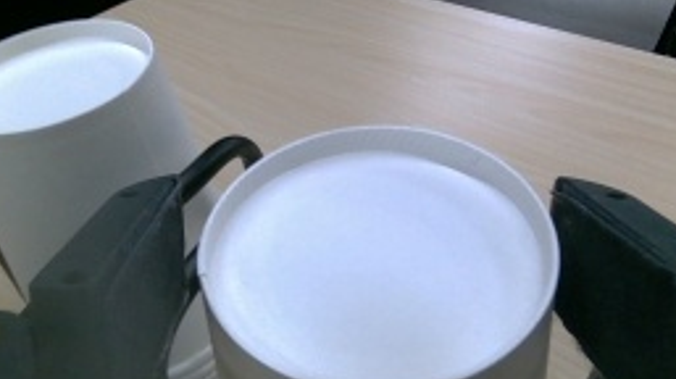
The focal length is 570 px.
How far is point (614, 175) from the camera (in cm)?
31.2
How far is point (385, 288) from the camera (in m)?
0.083
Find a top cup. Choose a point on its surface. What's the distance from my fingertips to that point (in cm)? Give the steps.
Where the fingertips would meet: at (359, 211), depth ≈ 11.2 cm
Top cup: at (380, 285), depth ≈ 8.3 cm
Ahead = object depth − fingertip depth = 8.3 − 11.2 = -2.9 cm
Right of the fingertips ≈ 0.1 cm
Down from the fingertips ≈ 0.9 cm
Distance = √(ahead² + right² + down²) = √((-2.9)² + 0.1² + 0.9²) = 3.0 cm
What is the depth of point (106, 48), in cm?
15.3
